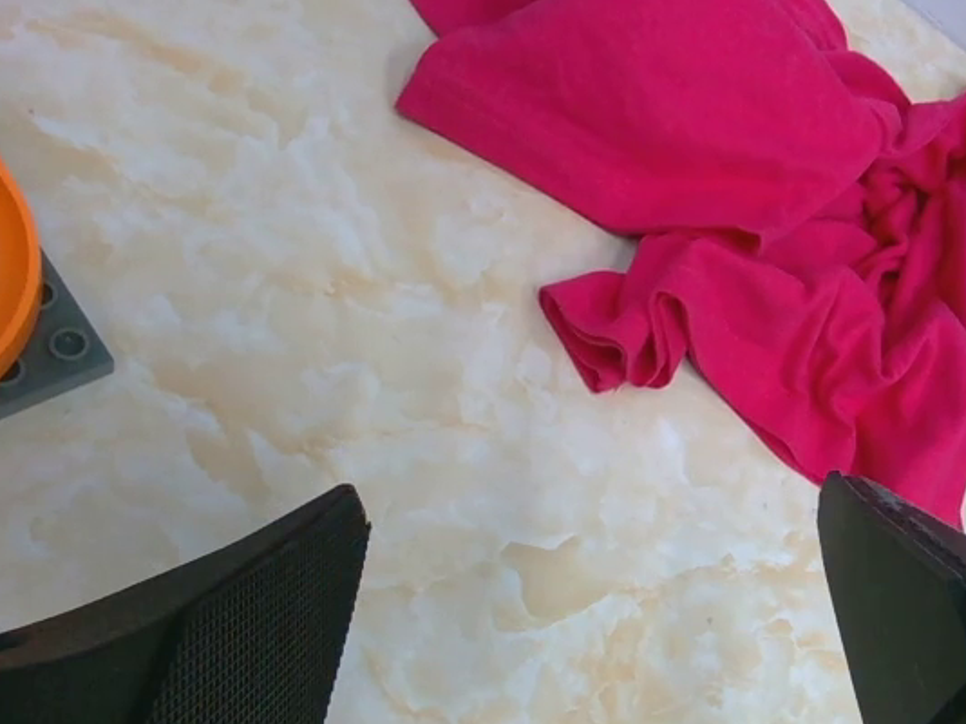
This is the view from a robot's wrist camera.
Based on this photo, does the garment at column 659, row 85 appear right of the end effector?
yes
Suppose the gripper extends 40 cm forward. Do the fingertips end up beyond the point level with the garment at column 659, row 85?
yes
